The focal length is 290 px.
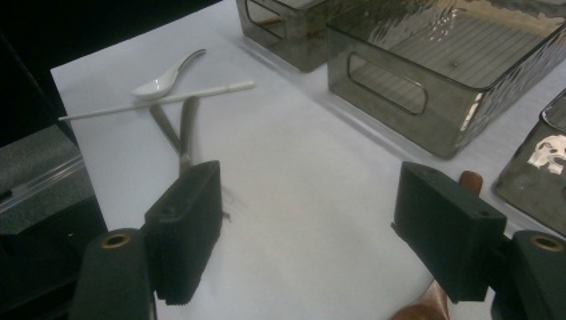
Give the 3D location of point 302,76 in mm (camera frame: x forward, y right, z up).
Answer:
(353, 24, 102)

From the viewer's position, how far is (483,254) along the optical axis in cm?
6.8

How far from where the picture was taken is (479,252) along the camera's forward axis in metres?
0.07

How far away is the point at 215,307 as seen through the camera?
0.20m

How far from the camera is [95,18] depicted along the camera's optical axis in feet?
3.19

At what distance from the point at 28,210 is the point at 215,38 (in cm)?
117.4

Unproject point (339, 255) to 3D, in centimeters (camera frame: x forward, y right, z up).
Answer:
(21.1, 4.2, -6.9)

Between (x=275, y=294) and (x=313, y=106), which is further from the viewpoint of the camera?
(x=313, y=106)

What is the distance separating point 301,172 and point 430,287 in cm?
13.1

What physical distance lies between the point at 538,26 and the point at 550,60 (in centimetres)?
11.2

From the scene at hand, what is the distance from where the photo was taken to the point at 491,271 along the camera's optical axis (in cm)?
6.8

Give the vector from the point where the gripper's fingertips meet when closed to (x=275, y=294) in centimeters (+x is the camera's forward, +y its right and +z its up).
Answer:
(8.7, -1.4, -8.6)

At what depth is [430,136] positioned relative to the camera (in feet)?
0.80

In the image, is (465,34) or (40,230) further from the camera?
(40,230)

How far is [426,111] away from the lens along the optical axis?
232 millimetres

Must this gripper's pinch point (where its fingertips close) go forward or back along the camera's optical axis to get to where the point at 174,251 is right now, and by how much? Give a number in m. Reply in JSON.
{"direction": "back", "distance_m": 0.047}

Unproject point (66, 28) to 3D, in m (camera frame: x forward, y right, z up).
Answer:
(0.972, -0.731, 0.446)

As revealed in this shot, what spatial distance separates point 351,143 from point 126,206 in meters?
0.22

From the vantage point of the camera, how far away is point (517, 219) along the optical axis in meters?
0.21

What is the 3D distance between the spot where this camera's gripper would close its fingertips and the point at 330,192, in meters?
0.14

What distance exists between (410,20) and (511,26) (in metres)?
0.13

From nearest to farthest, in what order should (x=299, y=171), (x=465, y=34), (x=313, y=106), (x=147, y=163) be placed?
(x=299, y=171)
(x=147, y=163)
(x=313, y=106)
(x=465, y=34)

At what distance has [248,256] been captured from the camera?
0.717 ft

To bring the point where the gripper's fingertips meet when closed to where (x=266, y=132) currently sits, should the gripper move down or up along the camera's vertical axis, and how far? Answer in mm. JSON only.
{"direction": "up", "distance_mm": 35}

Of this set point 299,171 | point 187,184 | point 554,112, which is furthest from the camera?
point 299,171

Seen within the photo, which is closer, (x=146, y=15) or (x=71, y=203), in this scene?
(x=146, y=15)

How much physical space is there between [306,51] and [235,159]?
0.503 ft
